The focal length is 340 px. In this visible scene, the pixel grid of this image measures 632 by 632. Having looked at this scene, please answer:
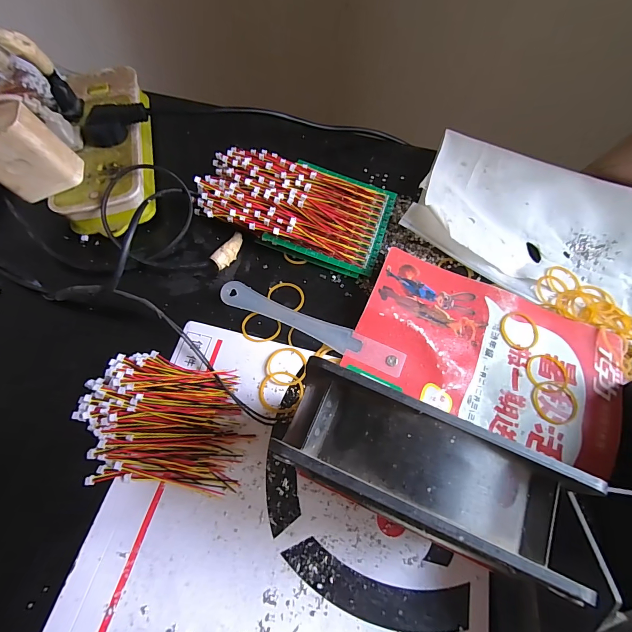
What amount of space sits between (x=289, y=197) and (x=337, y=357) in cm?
14.4

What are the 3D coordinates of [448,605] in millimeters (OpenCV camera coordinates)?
(79, 172, 203)

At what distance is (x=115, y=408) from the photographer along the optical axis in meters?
0.23

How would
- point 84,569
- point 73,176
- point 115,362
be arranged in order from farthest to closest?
1. point 73,176
2. point 115,362
3. point 84,569

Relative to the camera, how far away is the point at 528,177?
35.3 cm

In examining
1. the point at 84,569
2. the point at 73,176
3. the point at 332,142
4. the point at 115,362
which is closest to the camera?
the point at 84,569

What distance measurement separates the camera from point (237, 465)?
0.23 m

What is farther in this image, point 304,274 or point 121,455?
point 304,274

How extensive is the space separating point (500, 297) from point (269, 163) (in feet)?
0.76

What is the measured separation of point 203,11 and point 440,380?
925mm

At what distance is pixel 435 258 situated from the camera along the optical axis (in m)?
0.31

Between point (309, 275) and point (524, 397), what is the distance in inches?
7.58

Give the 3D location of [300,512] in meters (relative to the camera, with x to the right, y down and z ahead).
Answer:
(-0.010, 0.126, 0.220)

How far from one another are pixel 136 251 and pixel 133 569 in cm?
23.2

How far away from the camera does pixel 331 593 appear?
20.3 centimetres

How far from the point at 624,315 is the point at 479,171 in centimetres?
18.7

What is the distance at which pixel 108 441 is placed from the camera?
0.746ft

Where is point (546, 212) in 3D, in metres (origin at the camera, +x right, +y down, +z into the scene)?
(0.226, -0.101, 0.335)

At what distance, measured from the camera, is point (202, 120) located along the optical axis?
14.94 inches

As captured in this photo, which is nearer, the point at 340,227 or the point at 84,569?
the point at 84,569

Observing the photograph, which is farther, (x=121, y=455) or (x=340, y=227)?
(x=340, y=227)

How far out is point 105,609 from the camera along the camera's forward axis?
0.631 feet

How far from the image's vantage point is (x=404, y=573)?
20.8cm
